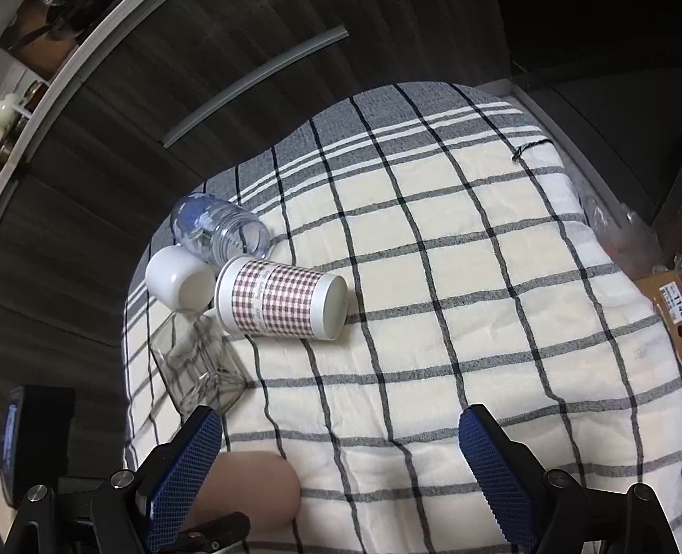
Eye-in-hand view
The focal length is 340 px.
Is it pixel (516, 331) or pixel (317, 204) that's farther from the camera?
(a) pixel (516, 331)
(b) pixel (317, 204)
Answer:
b
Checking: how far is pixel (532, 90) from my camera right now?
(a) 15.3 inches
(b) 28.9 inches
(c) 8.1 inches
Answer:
b
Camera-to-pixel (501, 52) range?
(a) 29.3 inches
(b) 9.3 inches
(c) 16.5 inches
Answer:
a
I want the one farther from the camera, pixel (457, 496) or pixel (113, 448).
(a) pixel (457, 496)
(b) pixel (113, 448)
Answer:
b
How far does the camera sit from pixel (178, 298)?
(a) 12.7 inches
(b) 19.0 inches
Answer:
a
